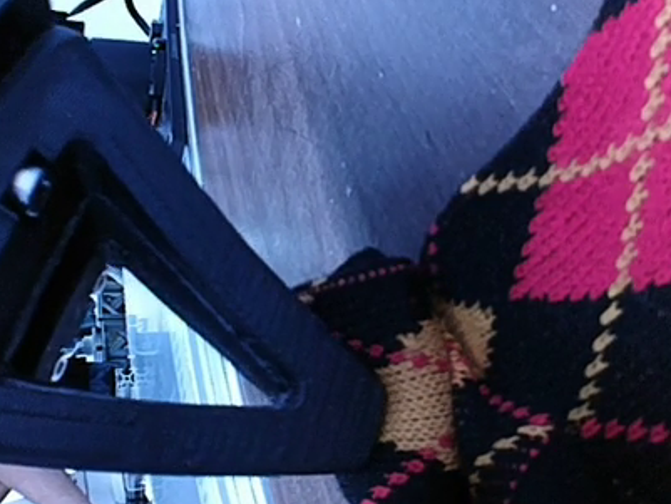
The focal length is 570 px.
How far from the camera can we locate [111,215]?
0.086 meters

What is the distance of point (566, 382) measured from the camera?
68 millimetres

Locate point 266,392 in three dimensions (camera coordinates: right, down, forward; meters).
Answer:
(-0.012, 0.024, 0.094)

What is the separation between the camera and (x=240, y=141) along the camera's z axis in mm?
228

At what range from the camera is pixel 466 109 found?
0.095 m

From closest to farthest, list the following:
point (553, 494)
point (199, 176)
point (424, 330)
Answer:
point (553, 494) → point (424, 330) → point (199, 176)

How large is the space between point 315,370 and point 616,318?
45 millimetres

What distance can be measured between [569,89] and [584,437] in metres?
0.045

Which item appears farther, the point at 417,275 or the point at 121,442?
the point at 417,275

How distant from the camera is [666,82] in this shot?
0.051 m

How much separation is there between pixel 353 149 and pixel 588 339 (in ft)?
0.272

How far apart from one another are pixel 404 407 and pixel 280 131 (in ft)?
0.387

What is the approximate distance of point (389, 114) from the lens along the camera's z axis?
119mm

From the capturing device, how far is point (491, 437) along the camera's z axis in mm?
76

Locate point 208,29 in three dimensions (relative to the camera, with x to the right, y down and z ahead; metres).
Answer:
(-0.075, -0.125, 0.303)

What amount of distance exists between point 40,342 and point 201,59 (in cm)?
25.7

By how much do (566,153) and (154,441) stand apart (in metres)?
0.066

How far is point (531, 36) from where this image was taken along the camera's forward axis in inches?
3.11

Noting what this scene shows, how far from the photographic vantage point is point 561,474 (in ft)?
0.212

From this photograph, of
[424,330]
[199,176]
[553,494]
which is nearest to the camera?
[553,494]

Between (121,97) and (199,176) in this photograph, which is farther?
(199,176)

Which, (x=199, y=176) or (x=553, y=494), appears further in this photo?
(x=199, y=176)

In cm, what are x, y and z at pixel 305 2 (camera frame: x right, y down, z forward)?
(-1.1, -7.8, 16.6)
